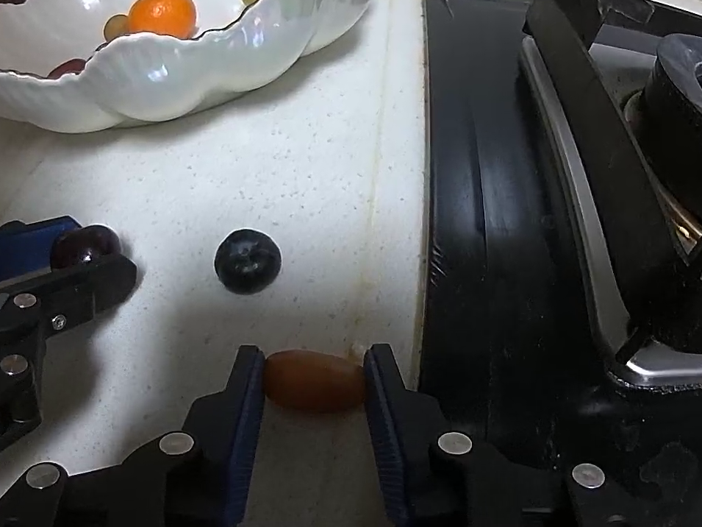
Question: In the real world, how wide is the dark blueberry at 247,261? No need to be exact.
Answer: My estimate is 1 inch.

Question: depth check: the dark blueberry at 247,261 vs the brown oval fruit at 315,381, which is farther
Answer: The dark blueberry, by depth.

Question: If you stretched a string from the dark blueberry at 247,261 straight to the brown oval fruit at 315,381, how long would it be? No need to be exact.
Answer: I'd say 2 inches.

